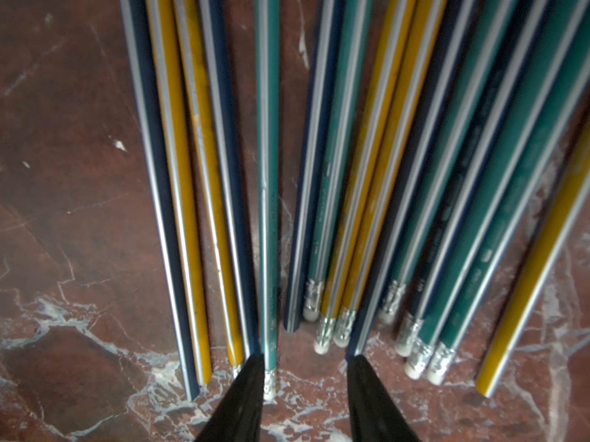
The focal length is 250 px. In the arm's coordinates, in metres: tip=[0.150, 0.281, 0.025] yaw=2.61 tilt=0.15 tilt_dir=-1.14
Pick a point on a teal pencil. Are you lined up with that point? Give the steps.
Teal pencil: pixel (267, 192)
Where the gripper would land: (312, 327)
Offset right in the picture: about -0.017 m
Offset up in the picture: about 0.060 m
Picture right, in the arm's axes = (cos(yaw), sin(yaw)) = (cos(2.61), sin(2.61)) = (-0.862, 0.507)
Picture up, in the arm's axes = (-sin(yaw), cos(yaw)) = (-0.507, -0.862)
Move = offset right * picture right + offset up * picture up = -0.017 * (-0.862, 0.507) + 0.060 * (-0.507, -0.862) = (-0.016, -0.060) m
Goal = tip + move = (0.150, 0.281) + (-0.016, -0.060) = (0.134, 0.221) m
Length of the move = sqrt((-0.016)^2 + (-0.060)^2) = 0.062 m
Lined up (within 0.02 m)? 0.062 >= 0.02, so no
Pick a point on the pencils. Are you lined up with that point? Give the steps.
Pencils: pixel (334, 190)
Where the gripper would land: (312, 327)
Offset right in the picture: about 0.007 m
Offset up in the picture: about 0.061 m
Picture right, in the arm's axes = (cos(yaw), sin(yaw)) = (cos(2.61), sin(2.61)) = (-0.862, 0.507)
Picture up, in the arm's axes = (-sin(yaw), cos(yaw)) = (-0.507, -0.862)
Move = offset right * picture right + offset up * picture up = 0.007 * (-0.862, 0.507) + 0.061 * (-0.507, -0.862) = (-0.037, -0.049) m
Goal = tip + move = (0.150, 0.281) + (-0.037, -0.049) = (0.113, 0.232) m
Length of the move = sqrt((-0.037)^2 + (-0.049)^2) = 0.061 m
Lined up (within 0.02 m)? 0.061 >= 0.02, so no
